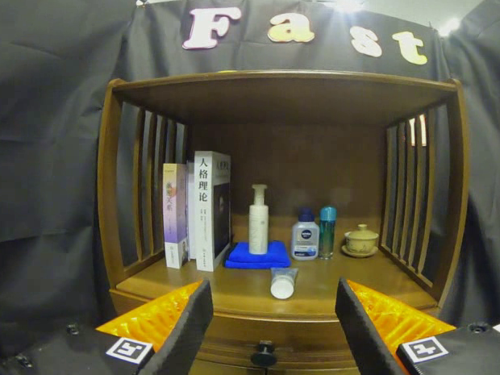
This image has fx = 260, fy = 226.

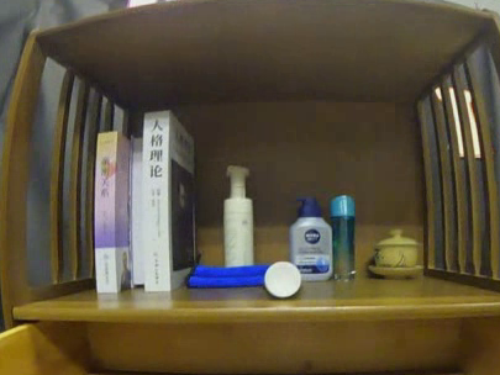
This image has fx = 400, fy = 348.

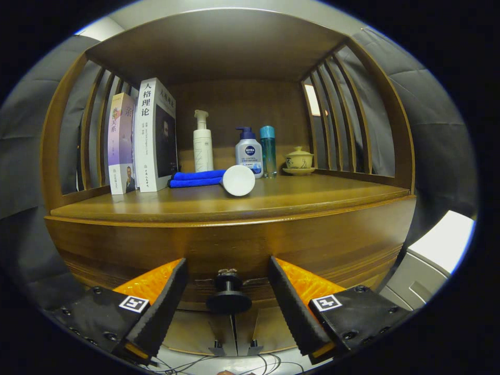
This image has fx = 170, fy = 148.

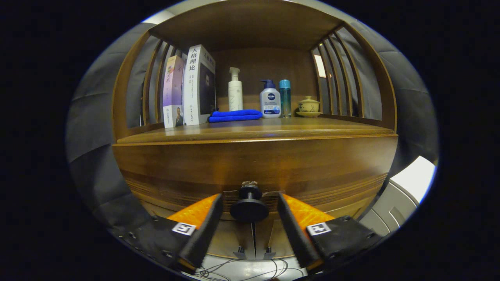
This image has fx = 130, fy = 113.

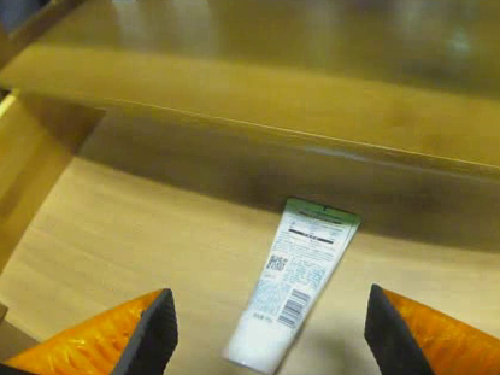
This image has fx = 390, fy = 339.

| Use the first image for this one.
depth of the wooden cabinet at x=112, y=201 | 15.5 inches |
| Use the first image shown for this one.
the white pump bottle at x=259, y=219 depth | 22.9 inches |
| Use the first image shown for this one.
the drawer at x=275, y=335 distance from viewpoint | 13.1 inches |
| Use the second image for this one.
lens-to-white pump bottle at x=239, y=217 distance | 23.4 inches |
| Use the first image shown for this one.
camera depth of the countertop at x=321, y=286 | 16.9 inches |
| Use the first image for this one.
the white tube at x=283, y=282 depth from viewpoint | 15.1 inches |
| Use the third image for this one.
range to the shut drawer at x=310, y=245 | 5.8 inches |
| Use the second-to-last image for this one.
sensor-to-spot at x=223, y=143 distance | 5.3 inches |
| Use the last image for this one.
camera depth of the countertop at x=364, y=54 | 8.5 inches |
